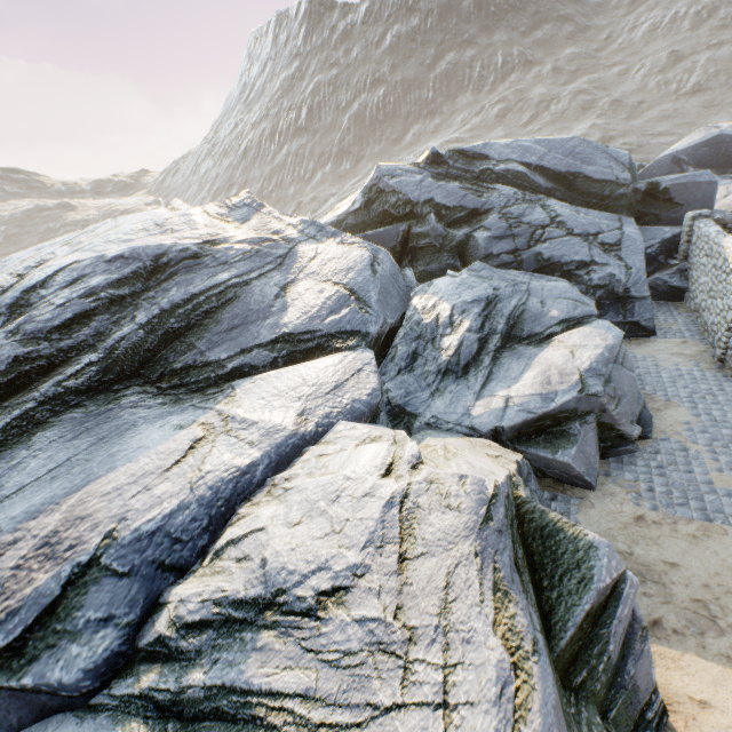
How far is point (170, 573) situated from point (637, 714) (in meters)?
5.93

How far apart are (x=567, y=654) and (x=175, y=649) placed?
4148 millimetres

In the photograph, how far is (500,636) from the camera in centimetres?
302

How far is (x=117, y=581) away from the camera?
4832mm

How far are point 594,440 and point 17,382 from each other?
12546mm

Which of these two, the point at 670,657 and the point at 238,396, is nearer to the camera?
the point at 670,657

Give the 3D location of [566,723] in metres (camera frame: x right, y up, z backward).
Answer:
(1.58, -2.82, -2.89)

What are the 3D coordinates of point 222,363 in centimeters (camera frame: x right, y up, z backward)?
(-346, 7, -881)

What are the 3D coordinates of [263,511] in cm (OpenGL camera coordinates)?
(-139, -198, -496)

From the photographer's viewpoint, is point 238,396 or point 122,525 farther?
point 238,396

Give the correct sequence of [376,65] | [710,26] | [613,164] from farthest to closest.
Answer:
[376,65]
[710,26]
[613,164]

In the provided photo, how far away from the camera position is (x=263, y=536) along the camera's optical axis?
4.60m

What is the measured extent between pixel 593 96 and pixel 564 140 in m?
49.0

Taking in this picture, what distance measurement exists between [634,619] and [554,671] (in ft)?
5.91

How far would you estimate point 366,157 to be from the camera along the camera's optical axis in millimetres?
71000

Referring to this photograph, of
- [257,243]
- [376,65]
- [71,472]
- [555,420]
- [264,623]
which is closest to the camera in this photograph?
[264,623]

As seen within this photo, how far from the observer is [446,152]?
1741cm

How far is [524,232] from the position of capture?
14070 millimetres

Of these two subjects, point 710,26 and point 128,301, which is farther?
point 710,26

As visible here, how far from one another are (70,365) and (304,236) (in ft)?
25.2

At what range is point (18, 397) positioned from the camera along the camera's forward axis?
7.88 m

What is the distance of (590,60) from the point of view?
61469mm

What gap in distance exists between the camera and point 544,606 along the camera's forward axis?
12.1ft
